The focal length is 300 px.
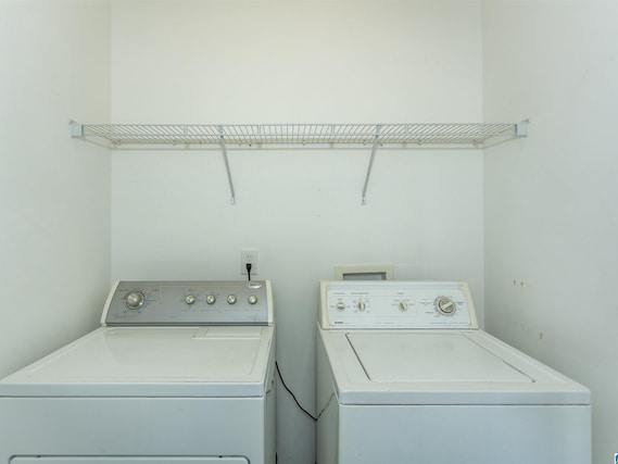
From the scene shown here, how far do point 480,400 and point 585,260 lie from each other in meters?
0.63

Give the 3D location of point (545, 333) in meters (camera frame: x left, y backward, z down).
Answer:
(-0.89, -1.20, 0.38)

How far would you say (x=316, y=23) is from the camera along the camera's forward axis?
1.57 meters

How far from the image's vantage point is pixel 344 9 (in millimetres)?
1571

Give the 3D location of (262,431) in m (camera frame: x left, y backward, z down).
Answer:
(0.12, -0.78, 0.52)

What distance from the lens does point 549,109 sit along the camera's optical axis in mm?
1180

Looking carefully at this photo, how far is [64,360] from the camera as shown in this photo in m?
0.92

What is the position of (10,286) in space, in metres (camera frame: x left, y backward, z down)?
(0.97, -0.93, 0.18)

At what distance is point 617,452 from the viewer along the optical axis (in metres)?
0.91

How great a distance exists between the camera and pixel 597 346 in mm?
983

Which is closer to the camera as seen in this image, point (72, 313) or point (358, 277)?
point (72, 313)

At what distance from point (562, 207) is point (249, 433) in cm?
126

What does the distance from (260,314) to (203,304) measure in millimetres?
247

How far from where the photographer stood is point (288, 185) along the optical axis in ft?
5.11

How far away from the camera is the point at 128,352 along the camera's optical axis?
0.98 m

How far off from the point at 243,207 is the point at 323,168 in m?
0.45

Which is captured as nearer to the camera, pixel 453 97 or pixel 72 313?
pixel 72 313

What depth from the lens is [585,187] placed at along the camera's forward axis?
1023 millimetres

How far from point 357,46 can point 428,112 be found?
501 mm

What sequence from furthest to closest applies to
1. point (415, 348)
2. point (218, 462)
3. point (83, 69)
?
point (83, 69) → point (415, 348) → point (218, 462)

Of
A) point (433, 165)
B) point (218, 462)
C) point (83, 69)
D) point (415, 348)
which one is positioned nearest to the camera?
point (218, 462)

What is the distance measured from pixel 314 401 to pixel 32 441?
116cm

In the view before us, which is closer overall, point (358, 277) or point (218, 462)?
point (218, 462)
